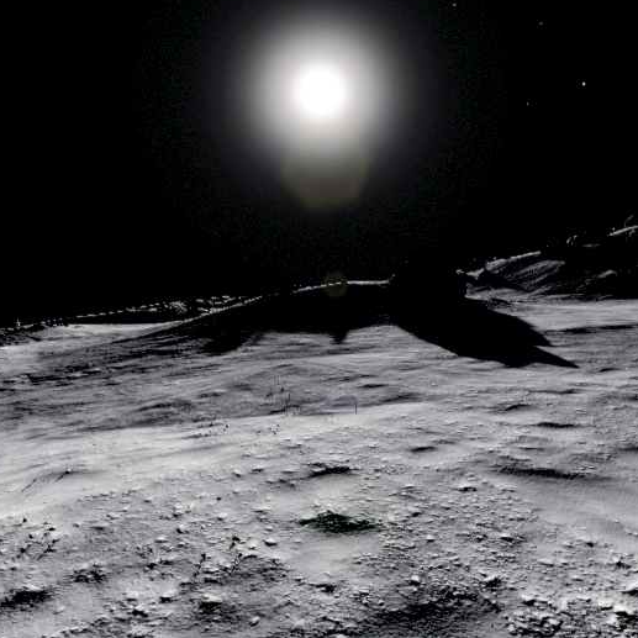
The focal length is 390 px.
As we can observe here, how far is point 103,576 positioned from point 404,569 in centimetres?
224

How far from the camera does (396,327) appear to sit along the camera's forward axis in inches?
785

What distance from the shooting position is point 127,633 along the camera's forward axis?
2413 millimetres

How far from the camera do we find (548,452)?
4759mm

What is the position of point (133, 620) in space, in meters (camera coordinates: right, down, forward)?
(-1.18, 1.94, 2.51)

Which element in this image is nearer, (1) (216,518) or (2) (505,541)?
(2) (505,541)

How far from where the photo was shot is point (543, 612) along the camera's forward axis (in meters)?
2.36

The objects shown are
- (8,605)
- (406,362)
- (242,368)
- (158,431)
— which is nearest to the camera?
(8,605)

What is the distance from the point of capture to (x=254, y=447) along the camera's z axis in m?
5.45

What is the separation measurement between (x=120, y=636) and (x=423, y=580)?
1.99 m

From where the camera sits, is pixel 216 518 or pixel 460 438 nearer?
pixel 216 518

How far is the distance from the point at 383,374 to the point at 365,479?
6153mm

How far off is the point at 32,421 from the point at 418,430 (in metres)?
11.4

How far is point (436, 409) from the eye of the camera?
6.93 meters

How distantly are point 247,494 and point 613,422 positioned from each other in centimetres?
547

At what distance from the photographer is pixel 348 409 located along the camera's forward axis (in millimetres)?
7861

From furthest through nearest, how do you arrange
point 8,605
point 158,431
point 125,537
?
point 158,431
point 125,537
point 8,605

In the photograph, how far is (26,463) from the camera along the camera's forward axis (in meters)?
6.55

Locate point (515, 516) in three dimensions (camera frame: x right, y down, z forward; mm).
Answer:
(1788, 1806, 3415)

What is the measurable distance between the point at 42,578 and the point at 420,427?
4.69 metres

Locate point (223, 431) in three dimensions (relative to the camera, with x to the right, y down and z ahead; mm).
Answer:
(-1671, 2032, 7045)

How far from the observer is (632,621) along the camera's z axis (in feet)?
7.32

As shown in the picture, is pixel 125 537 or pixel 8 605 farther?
pixel 125 537
